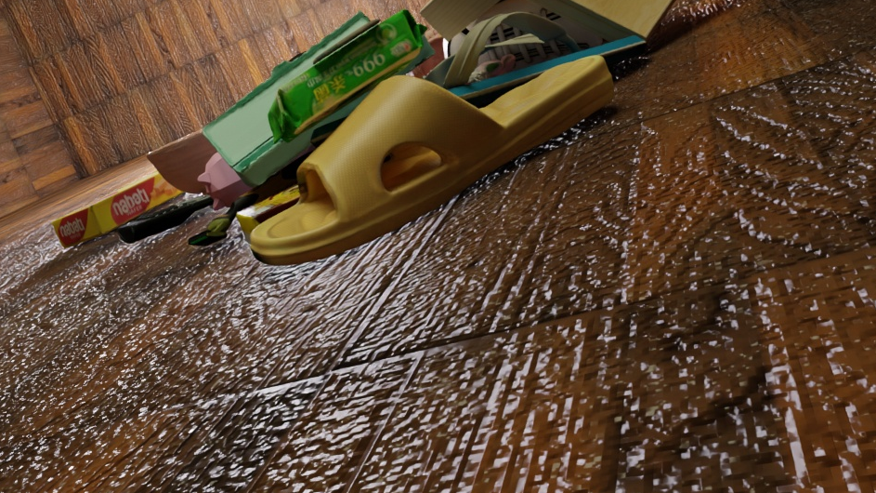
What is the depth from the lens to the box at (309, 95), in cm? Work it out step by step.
Opposite edges: (224, 161), (412, 15)
Real size across the line of sight ≈ 20.3 cm
Apparent size = √((412 - 224)² + (161 - 15)²) = 238 px
Focal length ≈ 850 px
Distance = focal length · real size / apparent size = 850 · 20.3 / 238 = 72.5 cm
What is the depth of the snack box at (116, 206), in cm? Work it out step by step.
Opposite edges: (57, 238), (171, 185)
Real size across the line of sight ≈ 16.9 cm
Apparent size = √((171 - 57)² + (238 - 185)²) = 126 px
Distance = focal length · real size / apparent size = 850 · 16.9 / 126 = 114.0 cm
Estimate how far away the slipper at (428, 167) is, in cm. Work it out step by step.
Opposite edges: (260, 261), (602, 57)
Real size across the line of sight ≈ 24.9 cm
Apparent size = √((602 - 260)² + (261 - 57)²) = 398 px
Distance = focal length · real size / apparent size = 850 · 24.9 / 398 = 53.2 cm
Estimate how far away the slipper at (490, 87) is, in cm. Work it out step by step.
Opposite edges: (314, 146), (642, 41)
Real size across the line of sight ≈ 26.9 cm
Apparent size = √((642 - 314)² + (146 - 41)²) = 344 px
Distance = focal length · real size / apparent size = 850 · 26.9 / 344 = 66.5 cm
